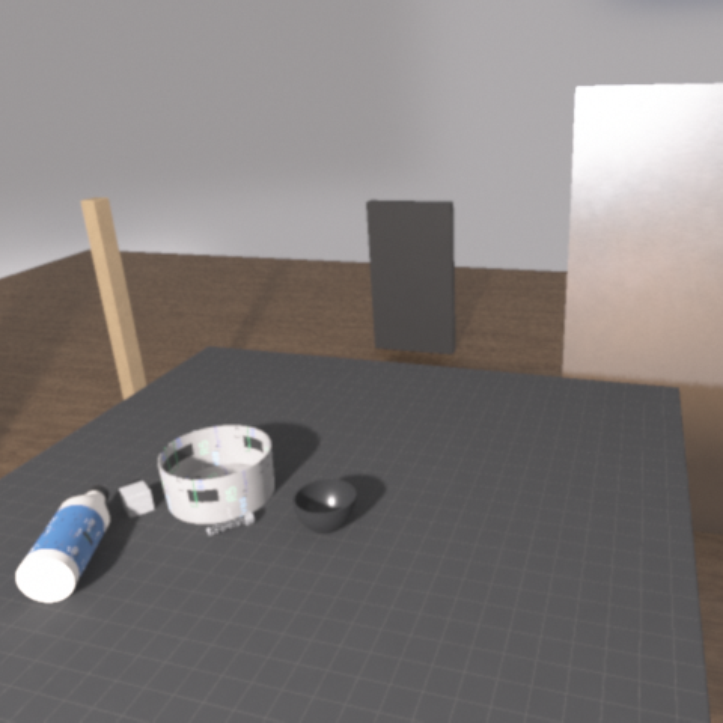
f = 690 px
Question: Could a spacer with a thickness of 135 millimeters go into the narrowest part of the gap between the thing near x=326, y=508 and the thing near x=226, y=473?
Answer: No.

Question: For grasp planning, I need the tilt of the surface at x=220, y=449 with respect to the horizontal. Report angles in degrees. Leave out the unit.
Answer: 88

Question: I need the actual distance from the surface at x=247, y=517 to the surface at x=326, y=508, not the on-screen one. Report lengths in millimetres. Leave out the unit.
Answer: 107

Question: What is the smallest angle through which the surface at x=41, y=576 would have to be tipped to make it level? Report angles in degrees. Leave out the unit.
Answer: 90

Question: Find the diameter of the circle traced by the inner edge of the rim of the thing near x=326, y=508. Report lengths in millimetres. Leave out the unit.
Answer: 80

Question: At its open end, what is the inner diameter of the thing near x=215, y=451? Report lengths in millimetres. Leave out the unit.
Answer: 155

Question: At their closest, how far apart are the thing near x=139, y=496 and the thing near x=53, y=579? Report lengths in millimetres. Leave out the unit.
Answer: 15

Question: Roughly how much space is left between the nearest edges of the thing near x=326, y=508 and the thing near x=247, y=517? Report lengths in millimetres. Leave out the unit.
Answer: 61

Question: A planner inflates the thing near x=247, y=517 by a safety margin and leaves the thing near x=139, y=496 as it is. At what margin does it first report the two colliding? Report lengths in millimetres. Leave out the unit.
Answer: 117

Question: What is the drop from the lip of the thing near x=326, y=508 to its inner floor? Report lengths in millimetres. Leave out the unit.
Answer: 42

